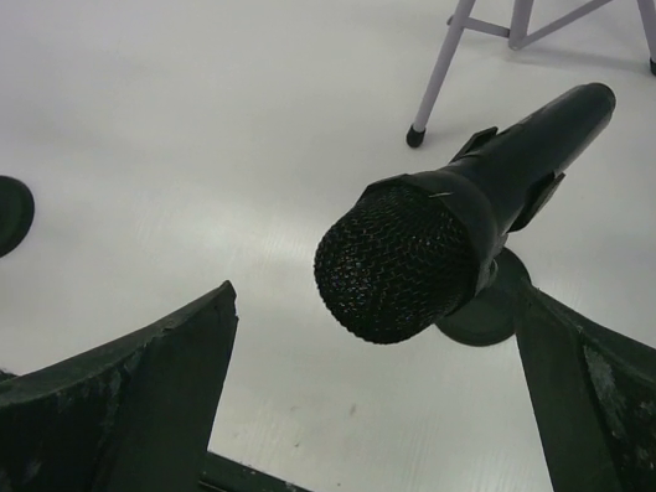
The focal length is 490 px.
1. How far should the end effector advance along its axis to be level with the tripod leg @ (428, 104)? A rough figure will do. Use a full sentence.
The remaining forward travel before the fingers are even with the tripod leg @ (428, 104) is 34 centimetres.
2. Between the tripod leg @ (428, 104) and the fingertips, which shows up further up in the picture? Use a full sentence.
The tripod leg @ (428, 104) is further up in the picture.
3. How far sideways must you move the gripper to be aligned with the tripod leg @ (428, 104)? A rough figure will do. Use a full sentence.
The lateral offset of the tripod leg @ (428, 104) from the gripper fingertips is 4 centimetres to the right.
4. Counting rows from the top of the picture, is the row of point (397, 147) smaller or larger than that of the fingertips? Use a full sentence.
The row number is smaller for point (397, 147).
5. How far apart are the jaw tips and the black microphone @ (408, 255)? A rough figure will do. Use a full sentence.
From the end effector fingertips to the black microphone @ (408, 255) it is 4 centimetres.
